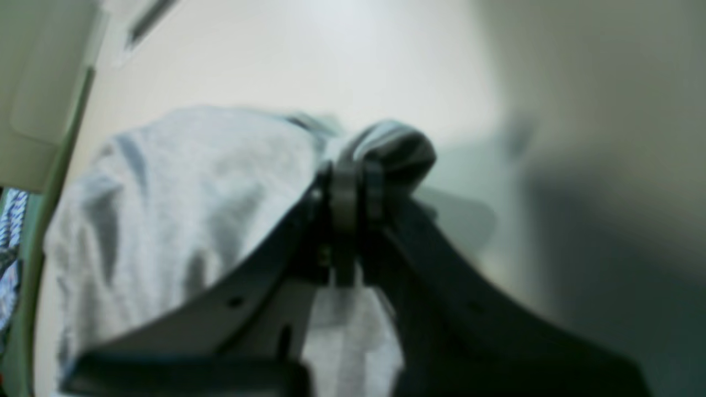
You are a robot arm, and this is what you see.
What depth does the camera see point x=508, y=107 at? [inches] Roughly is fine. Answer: 5
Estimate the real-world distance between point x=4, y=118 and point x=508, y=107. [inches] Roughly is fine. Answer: 31
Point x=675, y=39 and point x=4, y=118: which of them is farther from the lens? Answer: point x=4, y=118
